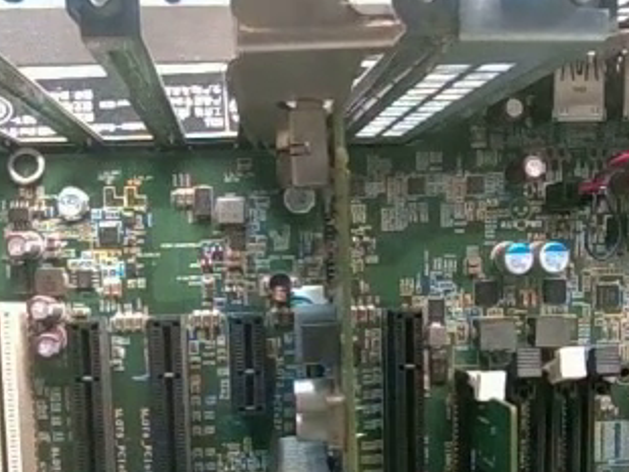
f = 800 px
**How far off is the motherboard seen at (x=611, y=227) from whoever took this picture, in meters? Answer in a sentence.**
Its depth is about 0.217 metres.

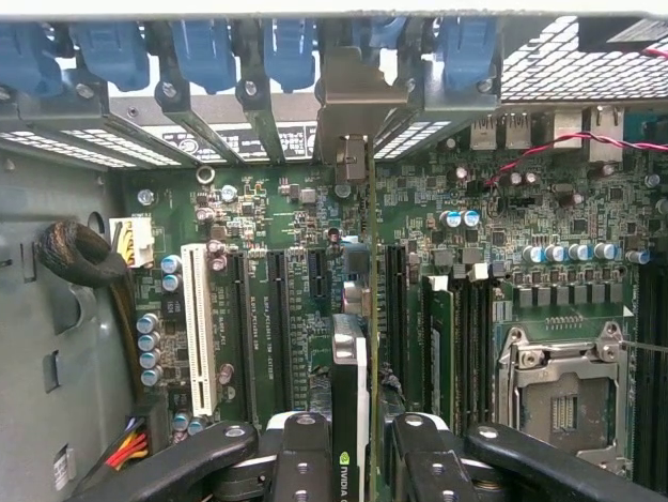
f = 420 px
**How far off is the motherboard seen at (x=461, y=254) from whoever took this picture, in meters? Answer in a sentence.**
Its depth is about 0.222 metres.

